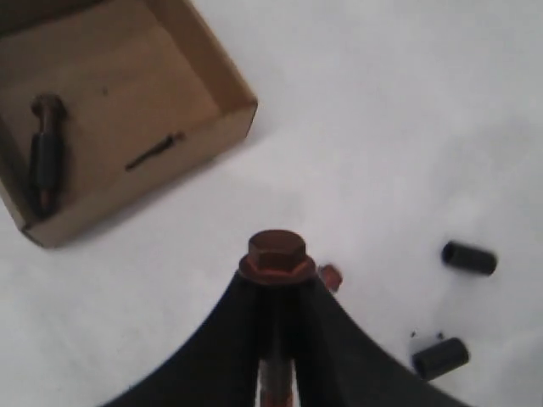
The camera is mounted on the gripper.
- What does the copper-coloured hex-head bolt at pixel (277,259) measure across? Roughly is fine.
- 2 centimeters.
